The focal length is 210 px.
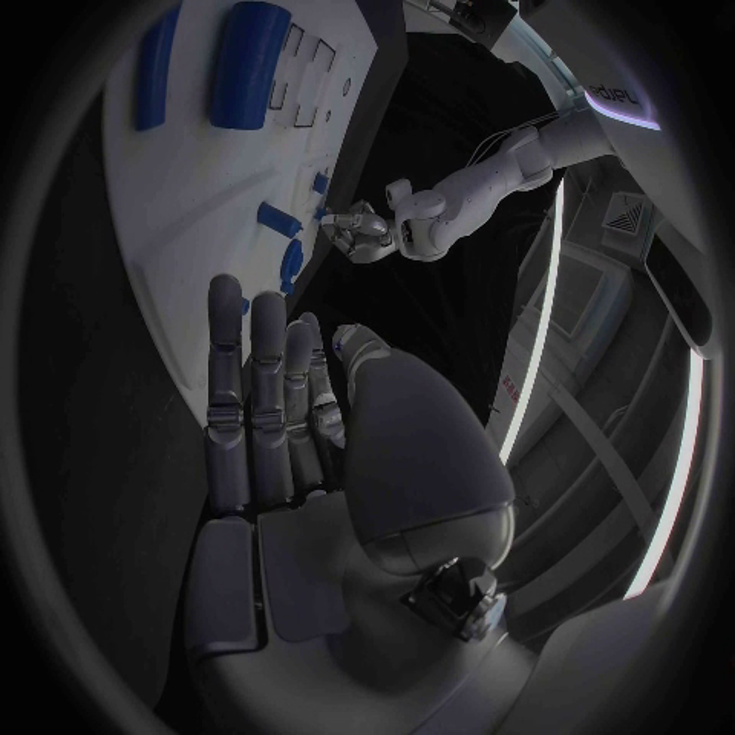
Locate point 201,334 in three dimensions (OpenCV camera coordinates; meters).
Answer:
(-0.126, -0.021, 0.134)

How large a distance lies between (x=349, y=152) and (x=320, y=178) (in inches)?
8.02

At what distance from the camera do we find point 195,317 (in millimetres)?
120

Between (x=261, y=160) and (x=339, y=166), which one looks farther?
(x=339, y=166)

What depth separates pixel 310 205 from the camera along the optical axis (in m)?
0.30

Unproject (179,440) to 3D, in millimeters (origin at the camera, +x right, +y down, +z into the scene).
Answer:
(-199, 63, 170)

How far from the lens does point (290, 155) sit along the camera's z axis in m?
0.17

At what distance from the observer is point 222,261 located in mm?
129

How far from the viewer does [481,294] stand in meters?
0.93

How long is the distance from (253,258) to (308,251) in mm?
271

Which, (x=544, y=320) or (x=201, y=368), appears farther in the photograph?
(x=544, y=320)

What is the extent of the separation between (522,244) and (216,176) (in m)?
1.54

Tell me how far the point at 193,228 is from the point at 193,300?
4.1cm

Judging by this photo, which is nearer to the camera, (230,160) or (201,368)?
(230,160)

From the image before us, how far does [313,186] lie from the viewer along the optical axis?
10.07 inches

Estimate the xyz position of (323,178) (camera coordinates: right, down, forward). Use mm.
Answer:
(-55, -223, 252)

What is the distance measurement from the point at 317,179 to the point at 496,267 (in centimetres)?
109.0

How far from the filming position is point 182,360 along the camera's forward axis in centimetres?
12.0

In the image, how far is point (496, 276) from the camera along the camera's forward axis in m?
0.95

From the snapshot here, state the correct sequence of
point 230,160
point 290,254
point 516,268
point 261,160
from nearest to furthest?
point 230,160, point 261,160, point 290,254, point 516,268

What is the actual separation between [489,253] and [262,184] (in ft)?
3.76

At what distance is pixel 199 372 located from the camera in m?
0.15

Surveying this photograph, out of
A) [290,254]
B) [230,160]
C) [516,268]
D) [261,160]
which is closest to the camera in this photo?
[230,160]
